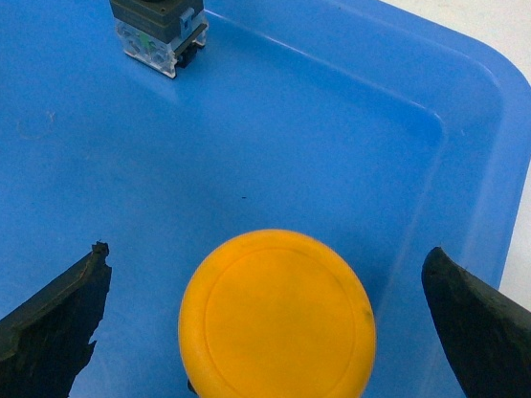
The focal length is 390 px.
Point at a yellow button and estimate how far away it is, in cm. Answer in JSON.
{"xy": [276, 313], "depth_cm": 7.5}
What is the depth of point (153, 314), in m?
0.14
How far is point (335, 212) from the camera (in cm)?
16.4
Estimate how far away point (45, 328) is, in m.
0.07
